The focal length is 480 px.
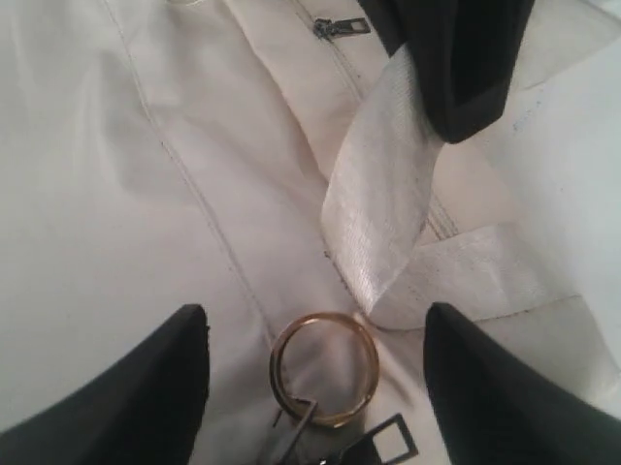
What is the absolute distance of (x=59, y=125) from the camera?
0.26m

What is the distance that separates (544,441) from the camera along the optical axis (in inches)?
2.51

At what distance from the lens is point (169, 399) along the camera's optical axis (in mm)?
91

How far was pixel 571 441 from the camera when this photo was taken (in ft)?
0.21

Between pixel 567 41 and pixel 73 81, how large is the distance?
264mm

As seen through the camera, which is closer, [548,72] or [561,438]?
[561,438]

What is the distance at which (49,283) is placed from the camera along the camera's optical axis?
23.7cm

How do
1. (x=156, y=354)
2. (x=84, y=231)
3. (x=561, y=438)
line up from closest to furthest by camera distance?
(x=561, y=438), (x=156, y=354), (x=84, y=231)

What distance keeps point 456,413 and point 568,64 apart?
226 mm

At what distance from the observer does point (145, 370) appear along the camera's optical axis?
85mm

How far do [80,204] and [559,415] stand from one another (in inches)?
9.32

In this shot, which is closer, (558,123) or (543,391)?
(543,391)

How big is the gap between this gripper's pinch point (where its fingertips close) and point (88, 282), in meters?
0.16

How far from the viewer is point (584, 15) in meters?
0.25

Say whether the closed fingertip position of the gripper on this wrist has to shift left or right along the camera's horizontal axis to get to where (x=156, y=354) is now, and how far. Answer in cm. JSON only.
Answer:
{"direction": "left", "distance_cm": 3.0}

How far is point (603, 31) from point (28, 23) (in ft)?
1.01

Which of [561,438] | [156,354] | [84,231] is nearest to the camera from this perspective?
[561,438]

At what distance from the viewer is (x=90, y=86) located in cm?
25.6

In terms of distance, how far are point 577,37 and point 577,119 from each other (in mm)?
45

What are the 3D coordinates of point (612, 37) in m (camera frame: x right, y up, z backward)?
(0.158, 0.090, -0.250)

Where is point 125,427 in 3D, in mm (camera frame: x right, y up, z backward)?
(-27, -32, -71)

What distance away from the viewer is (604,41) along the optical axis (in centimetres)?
25.1

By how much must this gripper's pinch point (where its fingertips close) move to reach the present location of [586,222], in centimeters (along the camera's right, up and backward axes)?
(13.4, 2.6, -11.7)

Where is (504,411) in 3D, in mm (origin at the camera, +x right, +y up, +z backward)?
(30, -31, -75)

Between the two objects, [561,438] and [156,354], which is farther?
[156,354]

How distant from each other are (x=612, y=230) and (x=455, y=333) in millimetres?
178

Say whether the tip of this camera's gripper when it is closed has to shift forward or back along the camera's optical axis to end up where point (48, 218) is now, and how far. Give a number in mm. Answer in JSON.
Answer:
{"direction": "forward", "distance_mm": 131}
